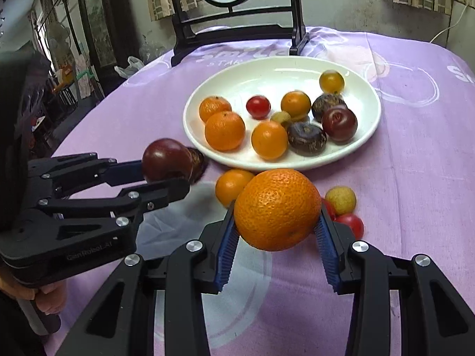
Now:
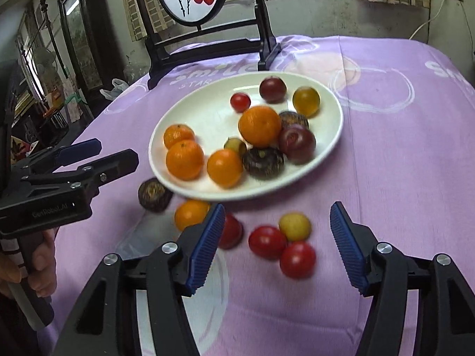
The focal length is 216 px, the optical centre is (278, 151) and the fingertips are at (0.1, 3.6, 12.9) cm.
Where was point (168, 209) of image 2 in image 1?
[203, 182]
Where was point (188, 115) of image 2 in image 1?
[222, 90]
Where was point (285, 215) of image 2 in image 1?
[332, 188]
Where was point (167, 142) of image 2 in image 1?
[203, 113]
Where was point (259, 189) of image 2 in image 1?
[303, 163]
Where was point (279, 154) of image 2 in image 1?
[323, 132]
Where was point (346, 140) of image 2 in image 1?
[381, 126]
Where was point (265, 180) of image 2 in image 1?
[308, 156]
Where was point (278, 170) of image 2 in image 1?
[321, 147]
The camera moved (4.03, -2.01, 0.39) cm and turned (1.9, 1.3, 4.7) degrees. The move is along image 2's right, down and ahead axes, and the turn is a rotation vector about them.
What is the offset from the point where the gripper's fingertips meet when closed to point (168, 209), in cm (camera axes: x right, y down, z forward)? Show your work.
Same point in image 1: (203, 182)
Lens distortion: too large to triangulate
Depth ≈ 21.5 cm
Right of the camera ≈ -12.4 cm
Down from the camera ≈ 6.6 cm
From the fingertips = (right, down, depth) - fingertips = (-12.4, 6.6, 21.5) - (0.1, 3.6, 12.9) = (-12.5, 3.0, 8.6) cm
If I closed now, would that point be between the fingertips? no
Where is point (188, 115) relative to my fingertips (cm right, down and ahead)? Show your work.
Same point in image 1: (222, 90)
Lens distortion: too large to triangulate
Depth ≈ 32.1 cm
Right of the camera ≈ -14.4 cm
Down from the camera ≈ -5.7 cm
From the fingertips = (right, down, depth) - fingertips = (-14.4, -5.7, 32.1) - (0.1, 3.6, 12.9) = (-14.5, -9.3, 19.2) cm
If I closed now, would that point be between the fingertips? no
